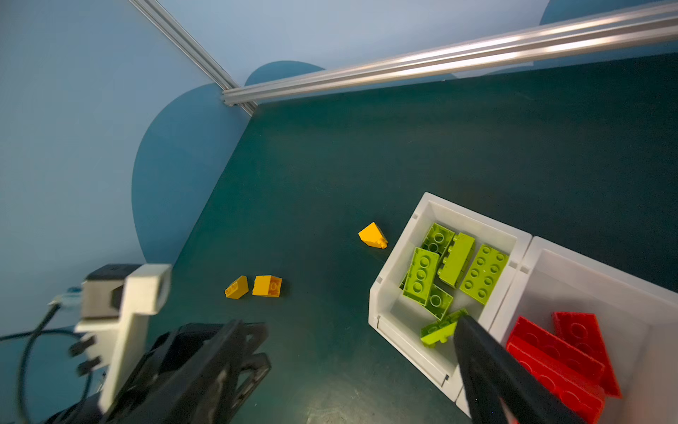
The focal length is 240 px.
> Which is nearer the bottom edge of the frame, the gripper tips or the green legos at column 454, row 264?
The gripper tips are closer to the bottom edge than the green legos at column 454, row 264.
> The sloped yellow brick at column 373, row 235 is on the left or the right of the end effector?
I'm going with right.
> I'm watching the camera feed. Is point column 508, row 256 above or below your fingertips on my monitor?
In the shot, point column 508, row 256 is above the fingertips.
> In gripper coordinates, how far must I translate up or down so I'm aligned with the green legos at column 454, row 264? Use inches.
In the gripper's frame, the vertical correction needed to align with the green legos at column 454, row 264 is 4.9in down.
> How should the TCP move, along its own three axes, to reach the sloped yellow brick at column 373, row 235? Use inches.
Shift 2.2in to the right, 5.3in down and 9.8in forward.
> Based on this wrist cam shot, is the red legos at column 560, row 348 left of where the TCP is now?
nope
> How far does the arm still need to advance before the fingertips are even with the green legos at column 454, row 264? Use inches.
6.8in along the approach axis.
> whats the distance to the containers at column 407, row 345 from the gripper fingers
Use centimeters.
approx 24.2cm
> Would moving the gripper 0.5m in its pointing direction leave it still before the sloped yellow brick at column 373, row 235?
nope
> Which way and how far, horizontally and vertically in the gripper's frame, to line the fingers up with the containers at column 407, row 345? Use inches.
The in-plane displacement from the gripper axis to the containers at column 407, row 345 amounts to 3.3in to the right and 7.6in down.
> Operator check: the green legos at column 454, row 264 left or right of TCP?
Right for the green legos at column 454, row 264.
